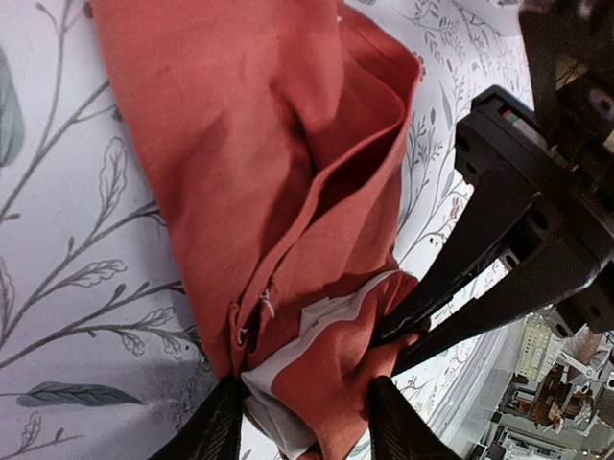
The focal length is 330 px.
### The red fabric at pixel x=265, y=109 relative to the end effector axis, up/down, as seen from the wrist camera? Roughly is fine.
8 cm up relative to the gripper axis.

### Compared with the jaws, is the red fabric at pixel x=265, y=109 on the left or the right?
I'm going with left.

